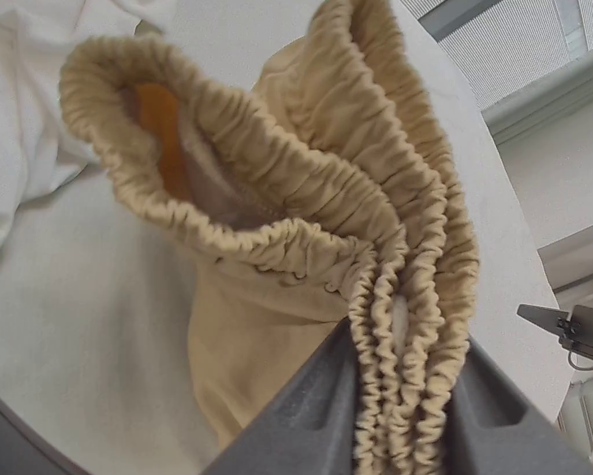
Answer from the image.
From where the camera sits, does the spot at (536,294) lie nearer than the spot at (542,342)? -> no
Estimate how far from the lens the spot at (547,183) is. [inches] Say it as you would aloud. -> fifty-seven inches
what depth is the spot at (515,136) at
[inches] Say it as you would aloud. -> sixty inches
